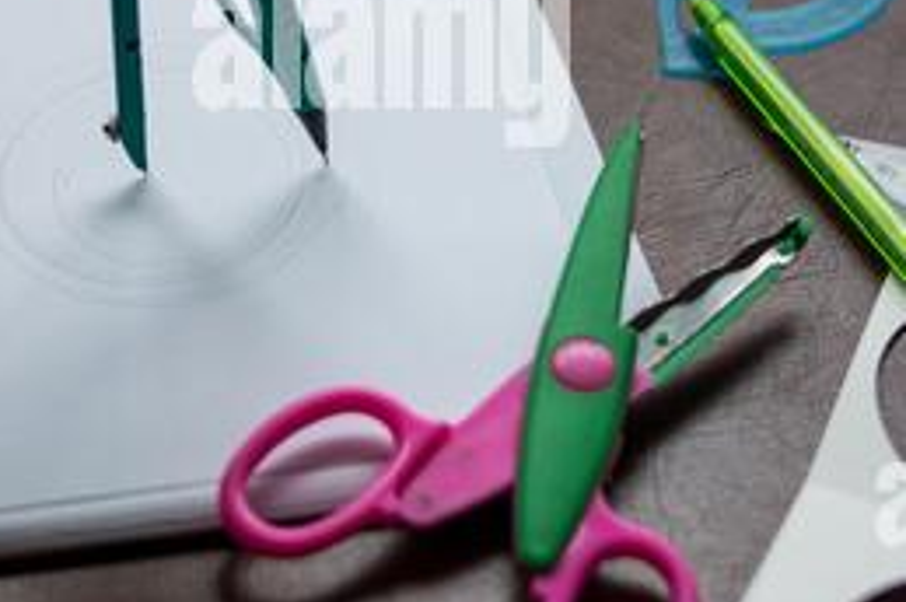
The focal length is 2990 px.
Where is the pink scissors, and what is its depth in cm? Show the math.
Location: (487, 474)
Edges: (250, 551), (795, 257)
Size in pixels = √((795 - 250)² + (551 - 257)²) = 619 px
Actual size ≈ 14.1 cm
Distance from the camera = focal length · actual size / size in pixels = 2990 · 14.1 / 619 = 68.1 cm
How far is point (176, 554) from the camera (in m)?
0.688
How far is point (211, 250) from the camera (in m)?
0.753
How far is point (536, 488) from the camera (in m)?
0.669
